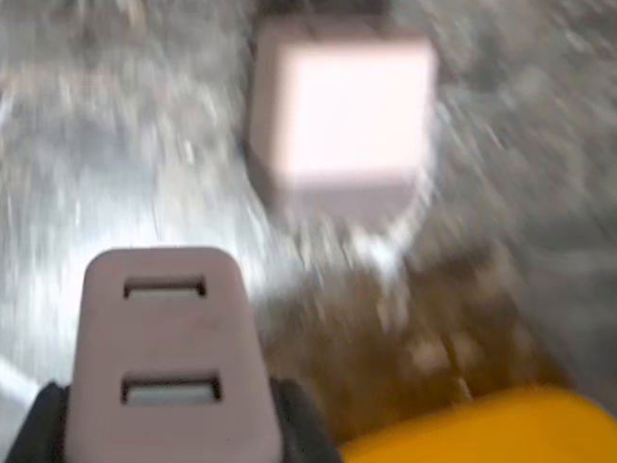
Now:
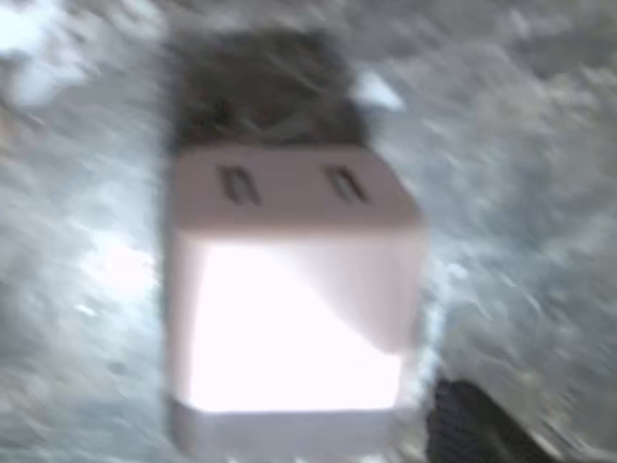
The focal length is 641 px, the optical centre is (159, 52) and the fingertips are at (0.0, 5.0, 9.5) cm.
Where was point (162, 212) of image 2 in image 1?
[244, 71]
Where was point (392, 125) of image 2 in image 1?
[399, 2]
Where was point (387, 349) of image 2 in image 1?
[414, 133]
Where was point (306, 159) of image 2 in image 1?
[352, 19]
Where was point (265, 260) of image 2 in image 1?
[340, 68]
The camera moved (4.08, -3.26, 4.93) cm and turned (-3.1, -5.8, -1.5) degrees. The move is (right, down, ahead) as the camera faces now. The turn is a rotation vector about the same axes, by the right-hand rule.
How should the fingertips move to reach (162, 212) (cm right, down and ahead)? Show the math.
Same point in image 1: (244, 71)
Lens distortion: small
Without the rotation = (244, 71) rotated by (3.1, 5.8, 1.5) degrees = (311, 39)
Shift in y = 39 - 212 = -173 px
Pixels from centre = 39 - 52 = -13 px
Depth = (focal length * move down - pixels from centre * move ahead) / shift = (641 * (-3.26) - (-13) * 4.93) / (-173) = (-2089.66 - (-64.09)) / (-173) = -2025.57 / (-173) = 11.7 cm
Right of the camera ~ 0.0 cm
Down from the camera ~ 2.7 cm
Offset = (right, down, depth) - fingertips = (0.0, 2.7, 11.7) - (0.0, 5.0, 9.5) = (0.0, -2.3, 2.2) cm
Between the fingers? no
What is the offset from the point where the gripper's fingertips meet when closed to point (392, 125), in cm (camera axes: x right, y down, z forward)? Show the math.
Same point in image 1: (399, 2)
Lens distortion: small
Without the rotation = (399, 2) rotated by (3.1, 5.8, 1.5) degrees = (480, -29)
Shift in y = -29 - 125 = -154 px
Pixels from centre = -29 - 52 = -81 px
Depth = (focal length * move down - pixels from centre * move ahead) / shift = (641 * (-3.26) - (-81) * 4.93) / (-154) = (-2089.66 - (-399.33)) / (-154) = -1690.33 / (-154) = 11.0 cm
Right of the camera = (x - centre x) * depth / focal length = (392 - 159) * 11.0 / 641 = 4.0 cm
Down from the camera = (y - centre y) * depth / focal length = (125 - 52) * 11.0 / 641 = 1.3 cm
Offset = (right, down, depth) - fingertips = (4.0, 1.3, 11.0) - (0.0, 5.0, 9.5) = (4.0, -3.7, 1.5) cm
Between the fingers? no
